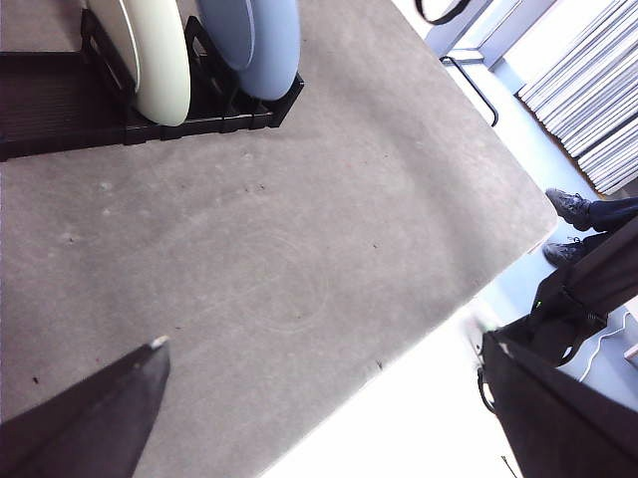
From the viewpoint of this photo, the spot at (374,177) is 26.3 in away.
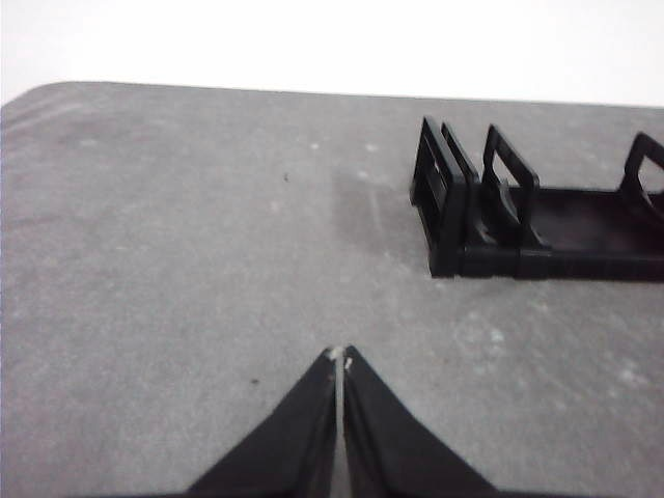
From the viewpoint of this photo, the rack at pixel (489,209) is 15.7 in away.
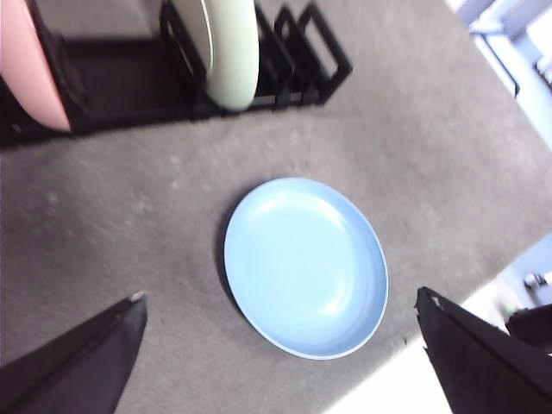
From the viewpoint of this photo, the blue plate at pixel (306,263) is 17.6 in away.
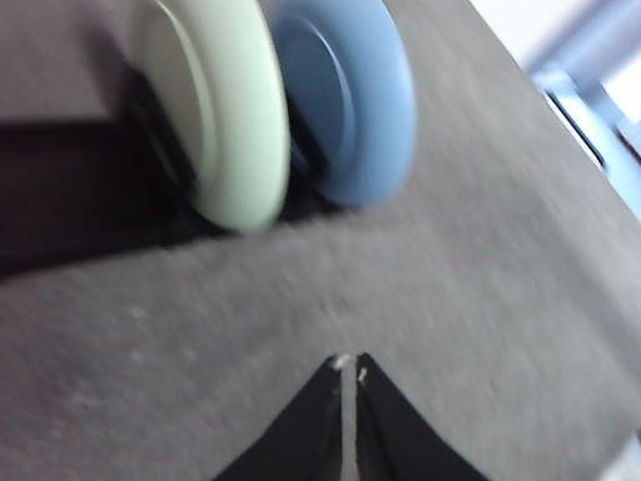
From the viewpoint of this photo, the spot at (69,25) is 19.9 in away.
